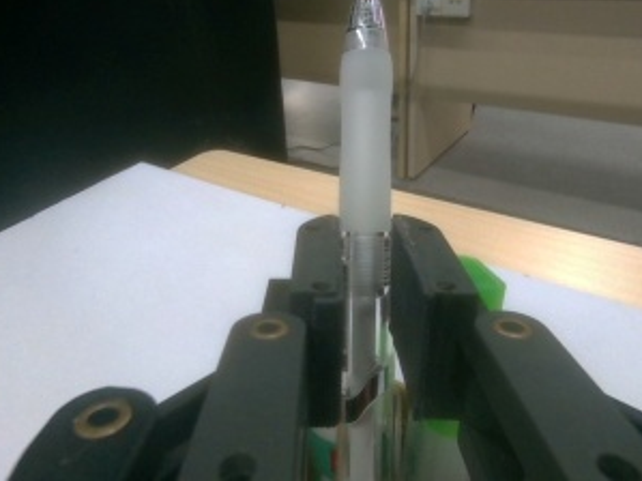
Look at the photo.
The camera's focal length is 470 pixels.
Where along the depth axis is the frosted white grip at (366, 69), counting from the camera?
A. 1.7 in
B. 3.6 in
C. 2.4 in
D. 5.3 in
B
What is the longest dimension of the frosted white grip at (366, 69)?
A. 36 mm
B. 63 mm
A
